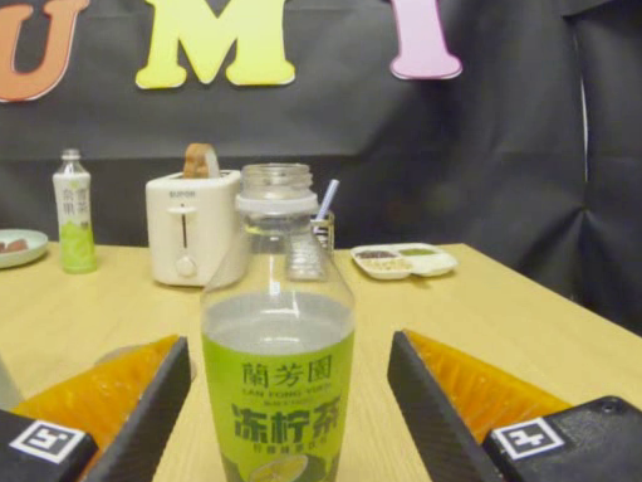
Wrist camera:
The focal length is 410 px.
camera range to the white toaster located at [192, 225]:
50.5cm.
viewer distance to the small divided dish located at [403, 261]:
59.9cm.
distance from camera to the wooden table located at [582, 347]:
32.3cm.
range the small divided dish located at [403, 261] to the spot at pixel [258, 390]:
48.4cm.
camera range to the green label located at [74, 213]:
51.6cm.
